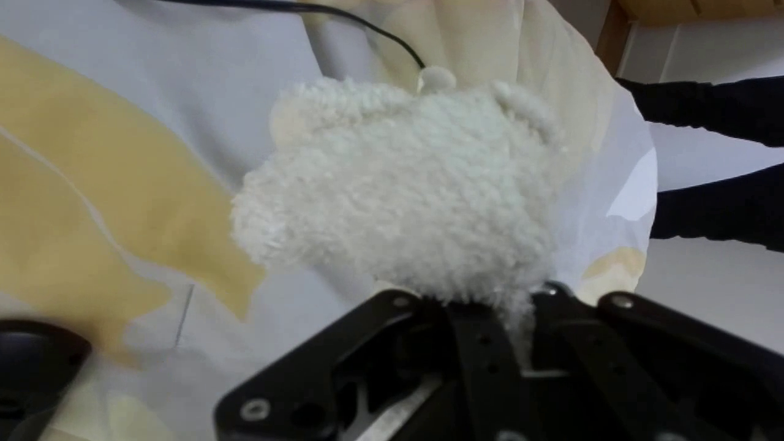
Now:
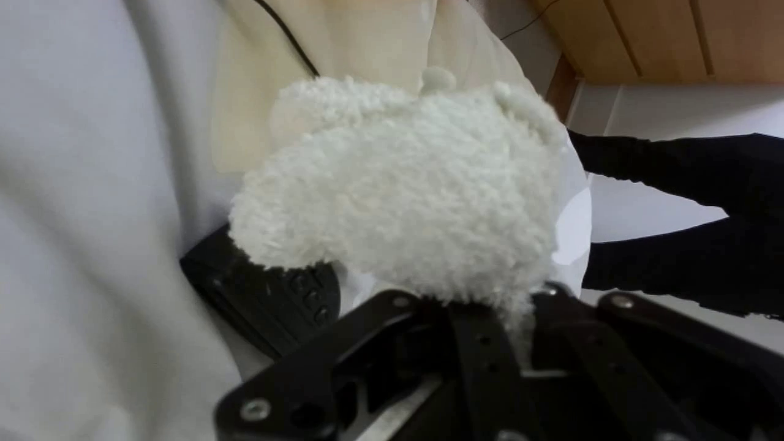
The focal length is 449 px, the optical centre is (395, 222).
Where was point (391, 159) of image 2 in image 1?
moved
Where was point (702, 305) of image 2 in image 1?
[768, 248]
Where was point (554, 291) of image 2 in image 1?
on the gripper
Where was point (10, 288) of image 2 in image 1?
[272, 272]
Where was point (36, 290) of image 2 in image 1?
[284, 272]
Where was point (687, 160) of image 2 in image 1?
[753, 103]
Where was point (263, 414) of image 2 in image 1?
on the gripper
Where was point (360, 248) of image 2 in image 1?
moved
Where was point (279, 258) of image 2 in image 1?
moved
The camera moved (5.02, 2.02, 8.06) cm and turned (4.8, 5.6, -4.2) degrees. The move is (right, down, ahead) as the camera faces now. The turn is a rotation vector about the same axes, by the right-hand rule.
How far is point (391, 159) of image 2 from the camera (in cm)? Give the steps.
In image 1: it moved, so can't triangulate
Estimated depth ~ 12.2 cm
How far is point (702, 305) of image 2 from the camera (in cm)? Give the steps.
In image 1: (768, 248)
Lens distortion: small
With the camera's turn undone = (768, 248) rotated by (-4.8, -5.6, 4.2) degrees = (699, 307)
Parallax in x = 699 - 702 = -3 px, too small to triangulate
Estimated depth ~ 107.9 cm
